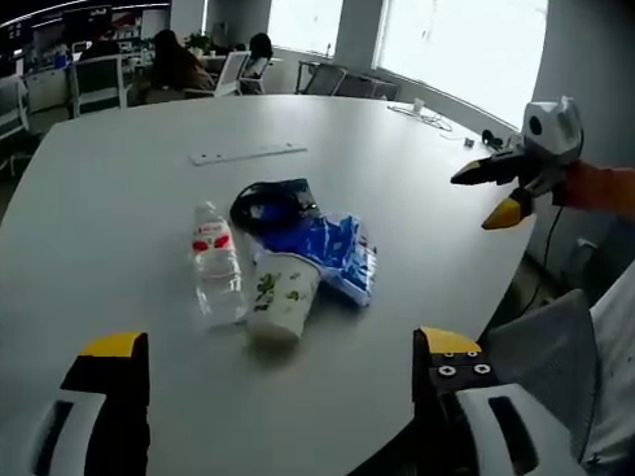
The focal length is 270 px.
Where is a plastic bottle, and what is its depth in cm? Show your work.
Location: (213, 257)
Endpoints: (191, 267), (238, 260)
Size in the image = sqrt((238 - 191)^2 + (267 - 260)^2) = 48 px
Physical size ≈ 5.3 cm
Depth = focal length * physical size / size in the image = 270 * 5.3 / 48 = 29.8 cm
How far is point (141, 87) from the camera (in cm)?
223.7
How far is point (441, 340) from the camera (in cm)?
8.7
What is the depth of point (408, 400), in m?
0.22
